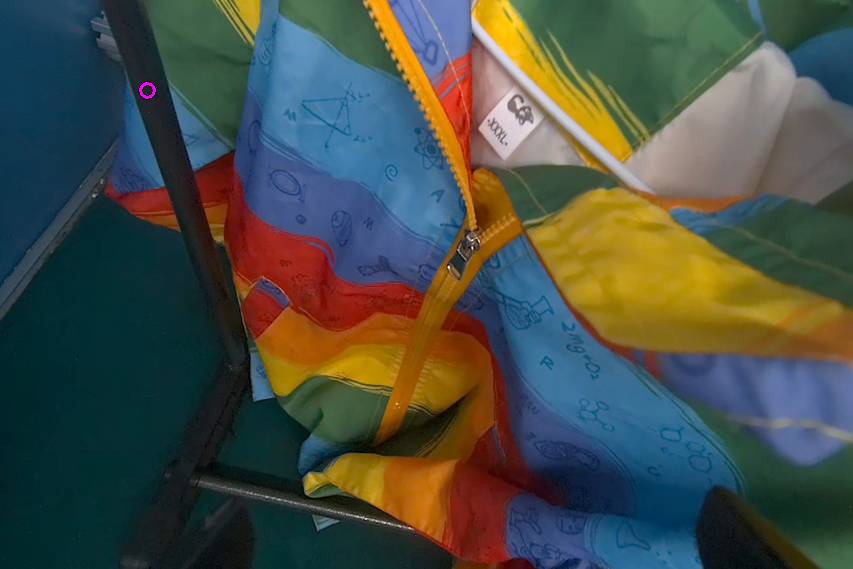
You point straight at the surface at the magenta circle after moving 143 millimetres left and 55 millimetres up.
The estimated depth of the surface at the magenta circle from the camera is 197 millimetres.
